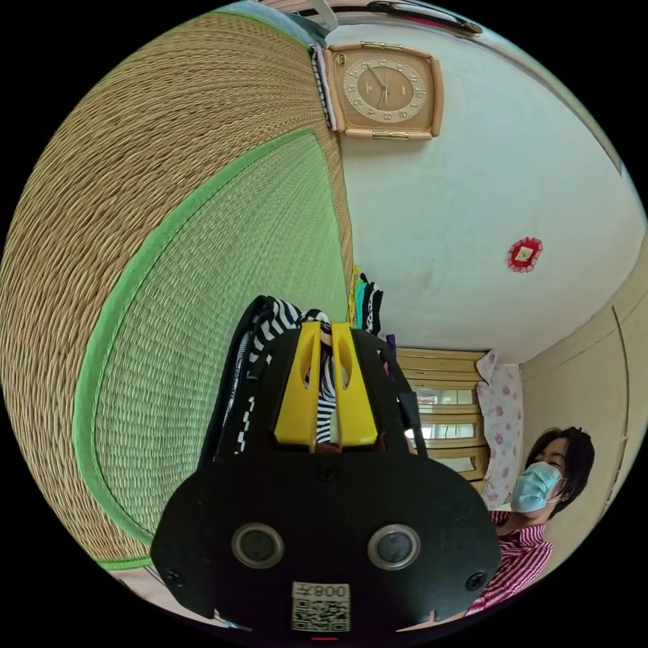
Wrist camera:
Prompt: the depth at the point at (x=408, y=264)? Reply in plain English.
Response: I'd say 1.24 metres.

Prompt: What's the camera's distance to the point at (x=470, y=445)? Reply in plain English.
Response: 1.75 metres.

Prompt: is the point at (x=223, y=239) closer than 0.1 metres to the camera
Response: No

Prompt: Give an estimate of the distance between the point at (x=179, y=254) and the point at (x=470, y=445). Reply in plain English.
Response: My estimate is 2.99 metres.

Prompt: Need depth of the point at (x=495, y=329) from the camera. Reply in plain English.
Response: Its depth is about 1.75 metres.

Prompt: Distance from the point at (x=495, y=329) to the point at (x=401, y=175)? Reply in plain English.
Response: About 2.11 metres, straight-line.

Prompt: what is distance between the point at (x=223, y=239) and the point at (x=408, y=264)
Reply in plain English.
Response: Approximately 1.33 metres.

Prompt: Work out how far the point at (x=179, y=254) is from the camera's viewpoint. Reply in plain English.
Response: Somewhere near 0.12 metres.

